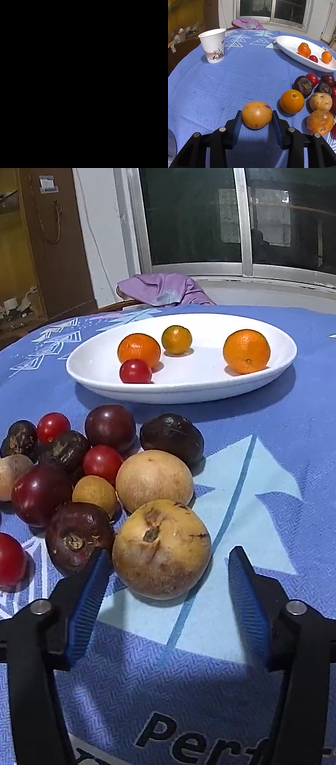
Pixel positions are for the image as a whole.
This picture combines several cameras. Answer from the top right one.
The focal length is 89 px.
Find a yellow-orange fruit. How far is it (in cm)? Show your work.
Location: (256, 114)
Endpoints: (241, 115), (272, 115)
Span in pixels = 272 − 241 = 31 px
Physical span ≈ 3.9 cm
Distance from the camera = focal length × physical span ÷ span in pixels = 89 × 3.9 ÷ 31 = 11.2 cm
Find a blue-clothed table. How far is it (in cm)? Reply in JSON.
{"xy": [214, 89], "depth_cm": 15.3}
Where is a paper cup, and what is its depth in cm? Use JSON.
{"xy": [213, 45], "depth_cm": 17.3}
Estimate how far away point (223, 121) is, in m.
0.118
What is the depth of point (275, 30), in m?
1.086
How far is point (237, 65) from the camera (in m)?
0.205
